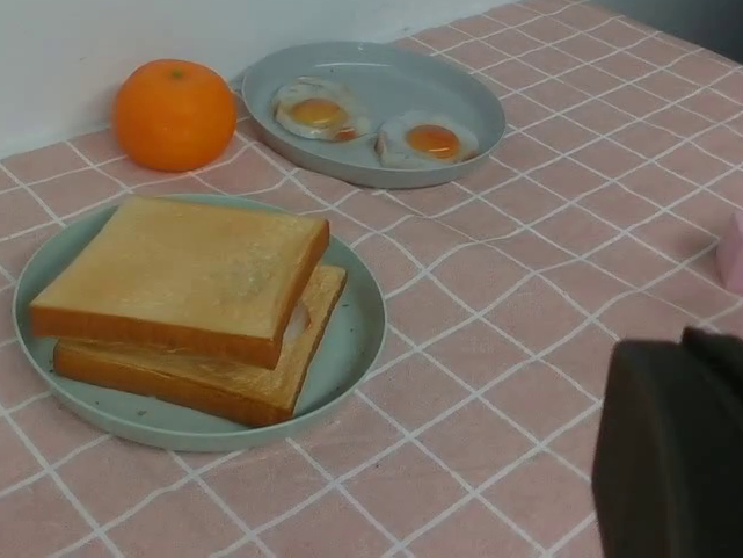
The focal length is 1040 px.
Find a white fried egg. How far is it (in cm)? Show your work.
Pixel: (319, 113)
Opposite edges: (272, 104), (365, 113)
Size in pixels = sqrt((365 - 272)^2 + (113 - 104)^2) = 93 px
Physical size ≈ 6.9 cm
Depth = focal length * physical size / size in pixels = 1040 * 6.9 / 93 = 77.2 cm
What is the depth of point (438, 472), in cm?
49.8
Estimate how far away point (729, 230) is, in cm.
65.2
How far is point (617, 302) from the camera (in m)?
0.638
